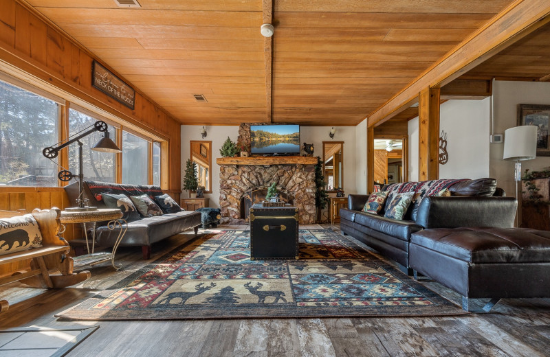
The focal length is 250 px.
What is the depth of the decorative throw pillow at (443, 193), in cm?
229.9
